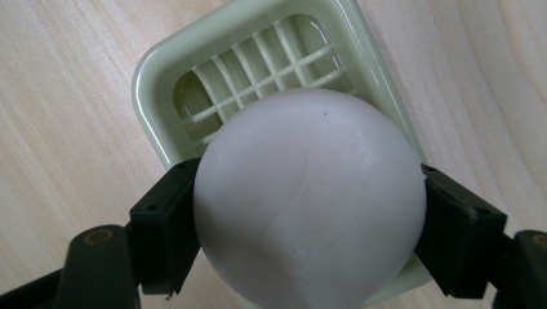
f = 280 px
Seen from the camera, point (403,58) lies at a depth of twelve centimetres.
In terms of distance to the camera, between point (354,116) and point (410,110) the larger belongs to point (410,110).
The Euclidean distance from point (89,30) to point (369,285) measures fifteen centimetres.
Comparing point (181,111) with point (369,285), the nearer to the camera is point (369,285).
